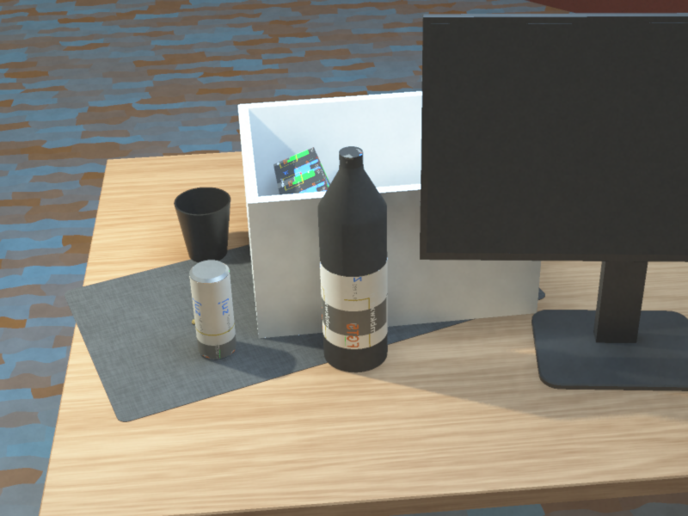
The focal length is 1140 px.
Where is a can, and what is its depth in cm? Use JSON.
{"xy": [213, 309], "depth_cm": 151.6}
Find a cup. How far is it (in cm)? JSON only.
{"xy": [204, 228], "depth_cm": 172.5}
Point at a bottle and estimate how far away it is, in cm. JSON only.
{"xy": [353, 267], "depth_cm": 144.4}
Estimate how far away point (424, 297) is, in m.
1.602
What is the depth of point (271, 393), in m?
1.506
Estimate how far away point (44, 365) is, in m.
2.862
